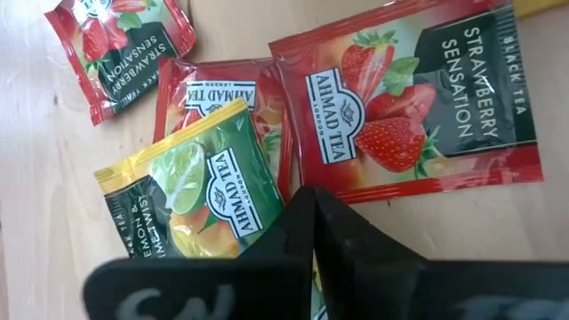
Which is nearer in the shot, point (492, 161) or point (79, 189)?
point (492, 161)

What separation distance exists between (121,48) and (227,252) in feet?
0.323

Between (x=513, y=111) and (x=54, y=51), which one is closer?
(x=513, y=111)

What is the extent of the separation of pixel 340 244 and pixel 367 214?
3.0cm

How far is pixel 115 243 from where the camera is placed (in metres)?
0.121

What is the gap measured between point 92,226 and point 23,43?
0.101 meters

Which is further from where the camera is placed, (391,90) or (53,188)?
(53,188)

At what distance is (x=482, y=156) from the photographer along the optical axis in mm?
85

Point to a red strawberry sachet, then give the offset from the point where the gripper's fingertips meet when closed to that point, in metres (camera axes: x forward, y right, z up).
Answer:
(404, 116), offset (-0.019, 0.027, 0.032)

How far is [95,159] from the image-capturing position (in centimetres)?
12.7

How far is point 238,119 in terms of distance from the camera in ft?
0.330

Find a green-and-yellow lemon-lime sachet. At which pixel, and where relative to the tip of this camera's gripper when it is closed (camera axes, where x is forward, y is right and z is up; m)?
(192, 200), offset (-0.008, -0.042, 0.005)

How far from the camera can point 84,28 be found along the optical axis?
131 mm

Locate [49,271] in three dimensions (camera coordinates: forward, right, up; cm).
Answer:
(12.8, -10.4, -5.0)

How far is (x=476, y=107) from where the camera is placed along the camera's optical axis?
8.4cm

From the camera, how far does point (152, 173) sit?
10.7cm

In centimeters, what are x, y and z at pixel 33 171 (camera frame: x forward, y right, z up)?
(13.6, -11.8, -0.5)

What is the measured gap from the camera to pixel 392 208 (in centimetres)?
9.4

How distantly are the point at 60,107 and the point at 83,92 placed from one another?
1.5 centimetres
